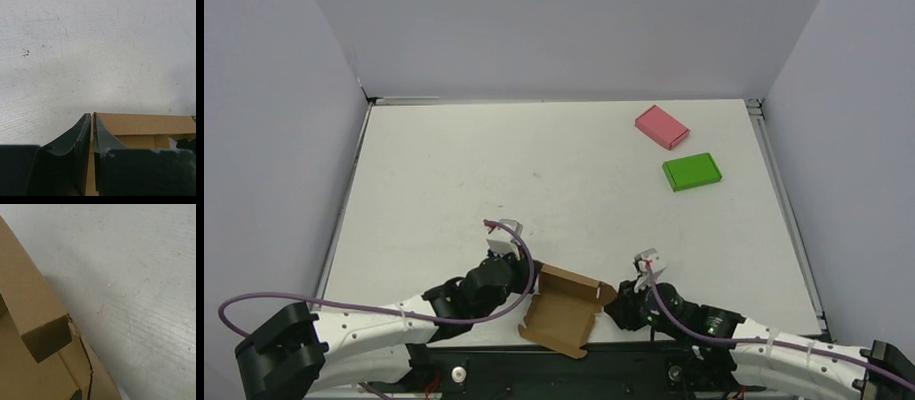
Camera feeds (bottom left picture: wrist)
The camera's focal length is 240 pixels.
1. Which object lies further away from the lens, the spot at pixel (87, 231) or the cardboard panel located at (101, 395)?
spot at pixel (87, 231)
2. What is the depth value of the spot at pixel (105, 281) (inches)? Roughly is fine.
8
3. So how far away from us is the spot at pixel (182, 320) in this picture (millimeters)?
170
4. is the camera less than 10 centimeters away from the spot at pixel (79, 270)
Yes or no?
No.
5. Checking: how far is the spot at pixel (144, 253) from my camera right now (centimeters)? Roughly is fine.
21
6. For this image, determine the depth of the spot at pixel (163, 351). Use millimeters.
168
